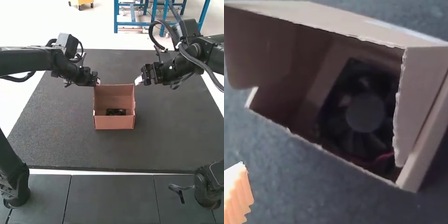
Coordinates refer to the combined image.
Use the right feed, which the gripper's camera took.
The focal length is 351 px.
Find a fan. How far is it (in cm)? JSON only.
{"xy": [365, 113], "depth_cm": 35.5}
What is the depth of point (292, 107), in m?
0.392
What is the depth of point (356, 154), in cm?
35.6
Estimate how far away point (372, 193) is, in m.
0.362
